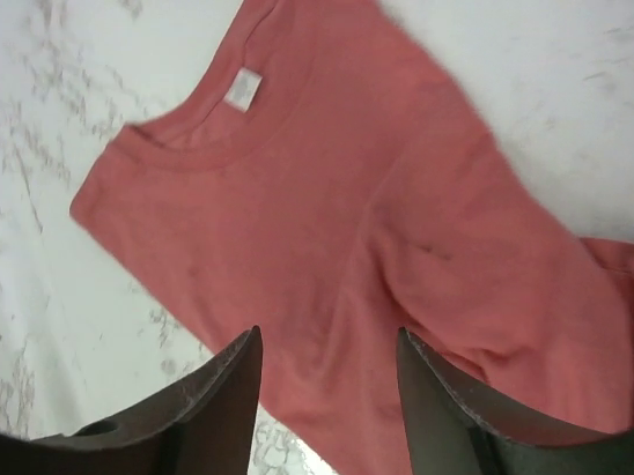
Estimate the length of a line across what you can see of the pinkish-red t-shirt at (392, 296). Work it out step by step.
Physical span ≈ 24.2 cm
Edges: (293, 429), (499, 154)
Apparent span = √((499 − 293)² + (429 − 154)²) = 344 px
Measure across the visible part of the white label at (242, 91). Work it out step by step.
Physical span ≈ 3.0 cm
Edges: (234, 107), (253, 72)
Apparent span = √((253 − 234)² + (107 − 72)²) = 40 px
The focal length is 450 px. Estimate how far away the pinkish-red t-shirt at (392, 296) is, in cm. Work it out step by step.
Distance = focal length × physical span / apparent span = 450 × 24.2 / 344 = 31.7 cm
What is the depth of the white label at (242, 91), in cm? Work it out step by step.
Distance = focal length × physical span / apparent span = 450 × 3.0 / 40 = 33.8 cm
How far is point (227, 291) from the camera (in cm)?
34.7
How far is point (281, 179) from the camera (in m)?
0.338
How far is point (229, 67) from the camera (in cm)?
35.0
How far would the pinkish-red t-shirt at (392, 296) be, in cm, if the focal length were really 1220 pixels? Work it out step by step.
Distance = focal length × physical span / apparent span = 1220 × 24.2 / 344 = 85.8 cm
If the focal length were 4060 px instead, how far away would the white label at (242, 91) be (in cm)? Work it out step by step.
Distance = focal length × physical span / apparent span = 4060 × 3.0 / 40 = 304.5 cm
